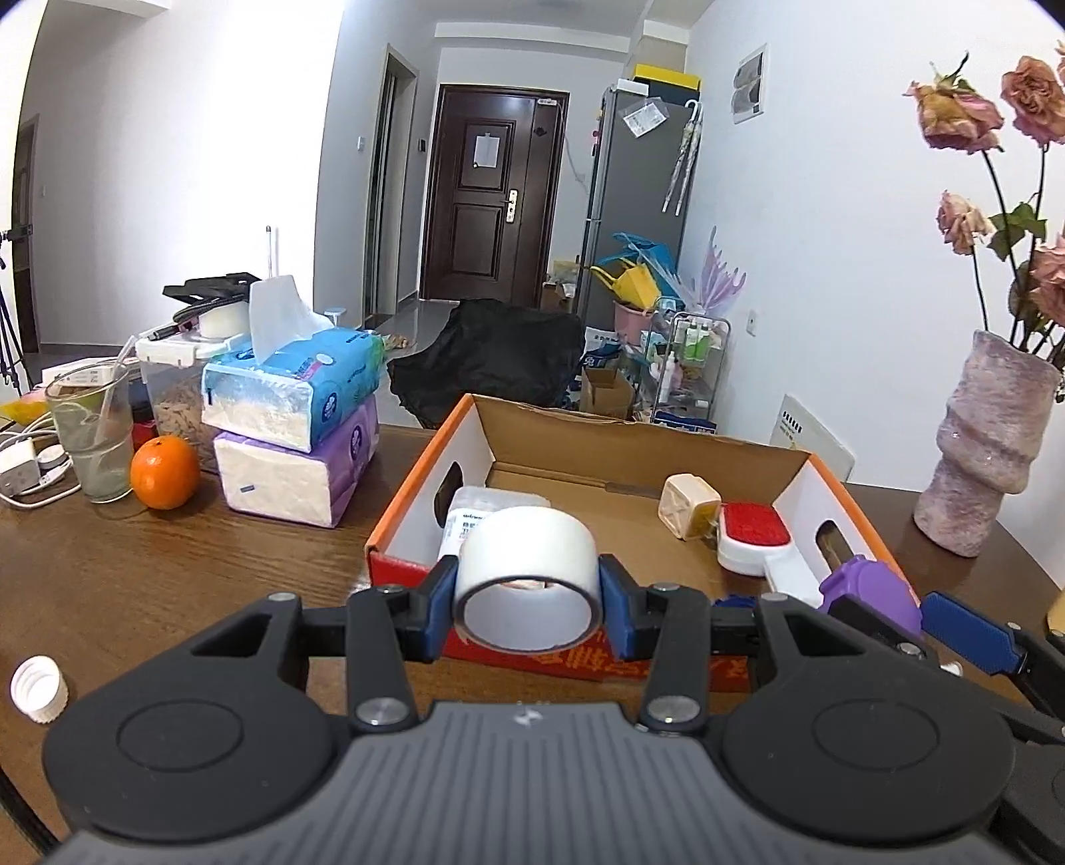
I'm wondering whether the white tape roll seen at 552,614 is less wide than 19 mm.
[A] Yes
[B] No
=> B
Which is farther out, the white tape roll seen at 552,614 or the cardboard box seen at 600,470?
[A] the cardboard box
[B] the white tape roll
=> A
